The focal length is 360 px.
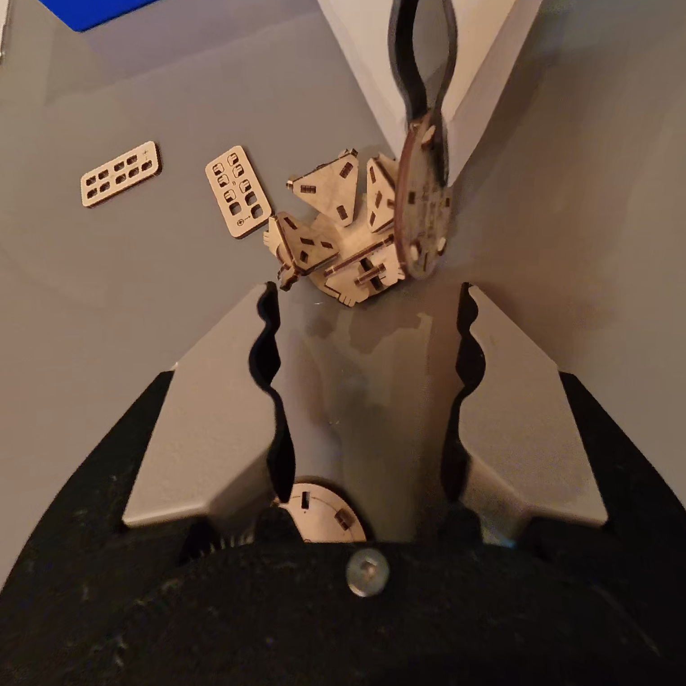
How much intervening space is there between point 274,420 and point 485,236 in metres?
0.12

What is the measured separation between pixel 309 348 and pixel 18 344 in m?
0.18

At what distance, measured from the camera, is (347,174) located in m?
0.15

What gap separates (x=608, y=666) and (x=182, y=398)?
0.279 ft

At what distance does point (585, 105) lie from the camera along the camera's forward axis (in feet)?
0.48

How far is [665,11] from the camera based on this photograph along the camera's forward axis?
143mm

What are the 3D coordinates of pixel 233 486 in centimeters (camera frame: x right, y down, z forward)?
(-1.9, 2.5, 6.8)

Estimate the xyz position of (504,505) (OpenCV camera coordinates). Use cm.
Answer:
(2.9, 2.9, 6.4)

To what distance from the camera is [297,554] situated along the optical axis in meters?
0.05

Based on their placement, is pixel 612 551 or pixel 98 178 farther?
pixel 98 178

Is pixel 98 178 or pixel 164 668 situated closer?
pixel 164 668

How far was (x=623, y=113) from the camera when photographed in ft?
0.46

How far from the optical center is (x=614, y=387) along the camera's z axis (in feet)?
0.41

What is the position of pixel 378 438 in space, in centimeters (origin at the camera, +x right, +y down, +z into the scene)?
(1.5, 3.8, 14.7)

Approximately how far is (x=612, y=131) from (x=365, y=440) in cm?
16.8

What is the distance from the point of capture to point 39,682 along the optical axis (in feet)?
0.16

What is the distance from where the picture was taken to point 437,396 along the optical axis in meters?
0.14

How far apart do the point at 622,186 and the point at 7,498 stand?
12.53 inches

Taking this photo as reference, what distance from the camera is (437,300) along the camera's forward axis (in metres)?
0.15
